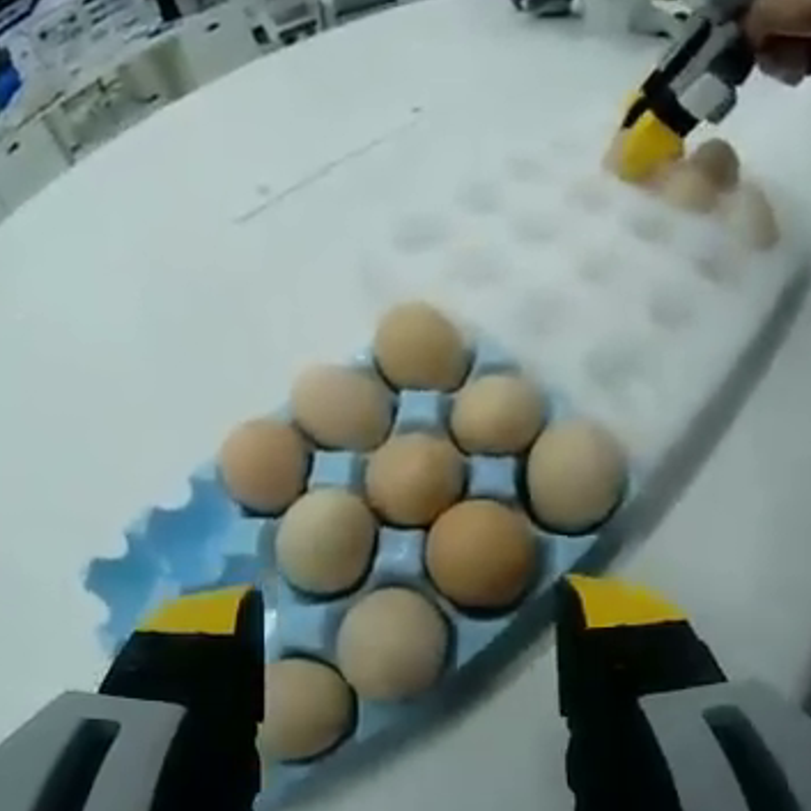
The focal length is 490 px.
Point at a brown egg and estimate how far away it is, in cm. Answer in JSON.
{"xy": [416, 472], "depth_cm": 18.3}
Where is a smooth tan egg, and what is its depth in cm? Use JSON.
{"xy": [575, 465], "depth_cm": 17.7}
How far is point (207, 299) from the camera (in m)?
0.365
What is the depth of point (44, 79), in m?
1.735
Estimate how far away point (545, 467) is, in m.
0.182
